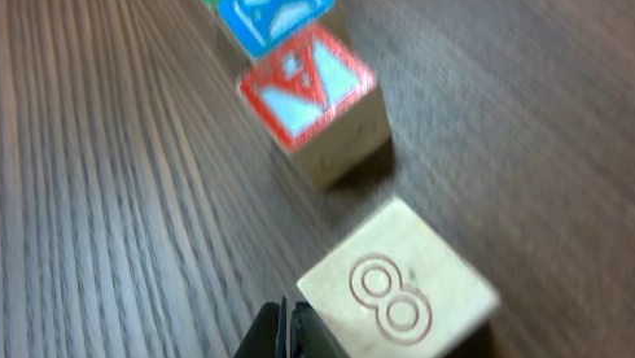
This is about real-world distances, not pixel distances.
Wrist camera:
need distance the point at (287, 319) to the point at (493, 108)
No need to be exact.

about 84 millimetres

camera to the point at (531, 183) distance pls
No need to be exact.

about 117 millimetres

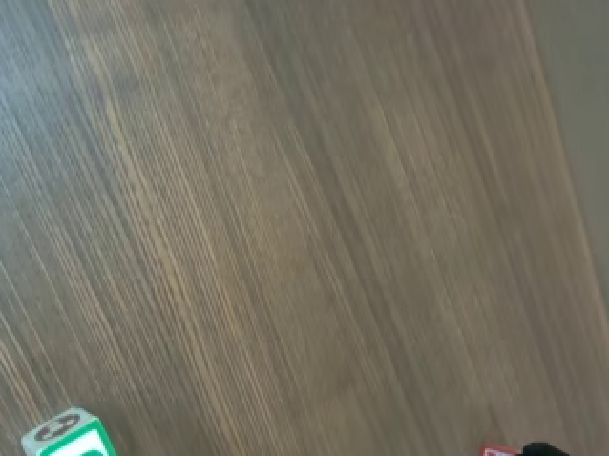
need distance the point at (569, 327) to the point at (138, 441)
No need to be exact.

about 372 millimetres

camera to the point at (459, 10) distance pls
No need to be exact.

about 473 millimetres

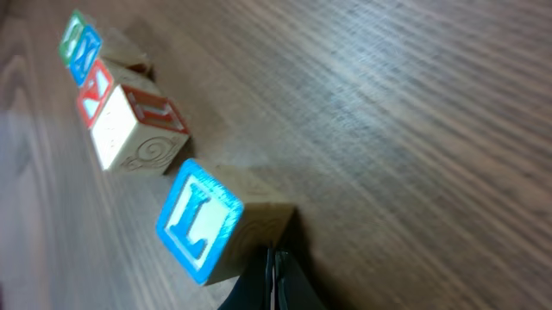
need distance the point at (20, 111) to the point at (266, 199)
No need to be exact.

about 377 millimetres

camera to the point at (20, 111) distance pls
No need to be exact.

about 323 millimetres

